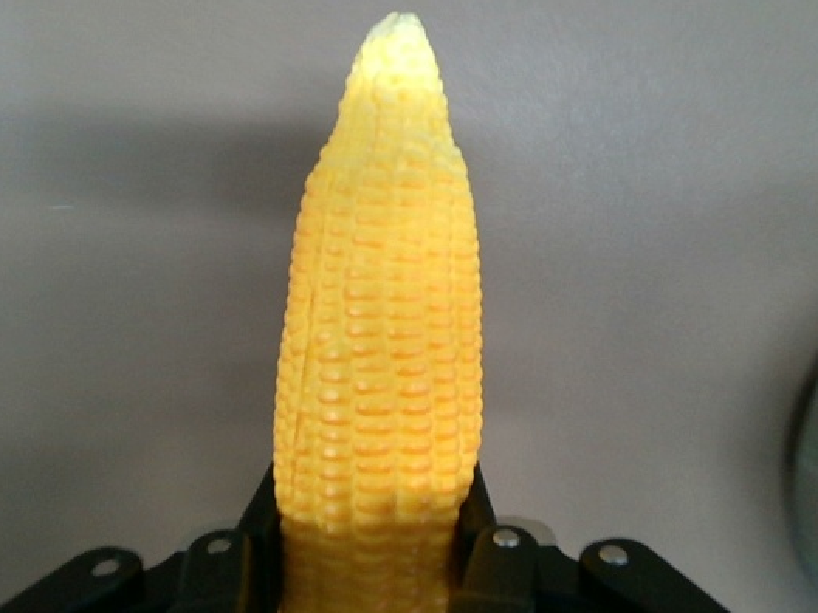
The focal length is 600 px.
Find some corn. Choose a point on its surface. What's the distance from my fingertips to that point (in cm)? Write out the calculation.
Where the fingertips would meet: at (376, 486), depth ~ 16.4 cm
Corn: at (378, 366), depth ~ 12.3 cm
Forward = object depth - fingertip depth = 12.3 - 16.4 = -4.1 cm
Right of the fingertips ~ 0.3 cm
Down from the fingertips ~ -4.0 cm
Total distance = sqrt(forward**2 + right**2 + down**2) = sqrt((-4.1)**2 + 0.3**2 + (-4.0)**2) = 5.7 cm
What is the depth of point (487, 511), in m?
0.130
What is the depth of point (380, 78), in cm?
13.3
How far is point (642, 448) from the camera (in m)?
0.240
